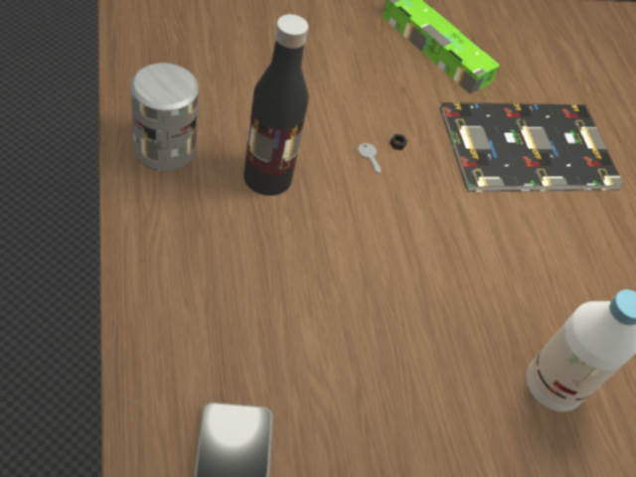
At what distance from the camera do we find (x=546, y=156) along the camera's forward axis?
3.277ft

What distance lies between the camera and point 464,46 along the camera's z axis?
1.071 meters

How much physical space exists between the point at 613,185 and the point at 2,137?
168.1 centimetres

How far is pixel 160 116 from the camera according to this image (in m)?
0.816

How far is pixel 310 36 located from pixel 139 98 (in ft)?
1.178

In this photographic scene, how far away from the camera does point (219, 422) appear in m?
0.715

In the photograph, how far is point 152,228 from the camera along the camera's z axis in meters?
0.844

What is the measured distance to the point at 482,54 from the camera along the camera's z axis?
106.6cm

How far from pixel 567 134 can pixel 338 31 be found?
0.361 metres

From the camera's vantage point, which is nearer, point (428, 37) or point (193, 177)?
point (193, 177)

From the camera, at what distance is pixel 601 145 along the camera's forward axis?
1029 mm

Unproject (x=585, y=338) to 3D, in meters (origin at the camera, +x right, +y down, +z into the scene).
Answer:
(0.252, 0.094, 0.701)

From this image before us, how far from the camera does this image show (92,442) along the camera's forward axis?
1.624 m

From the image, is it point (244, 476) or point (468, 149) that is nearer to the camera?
point (244, 476)

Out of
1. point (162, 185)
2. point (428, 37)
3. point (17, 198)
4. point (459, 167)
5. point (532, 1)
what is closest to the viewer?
point (162, 185)

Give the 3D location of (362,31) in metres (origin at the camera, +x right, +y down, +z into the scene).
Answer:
(0.066, -0.308, 1.110)

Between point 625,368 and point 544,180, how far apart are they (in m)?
0.264
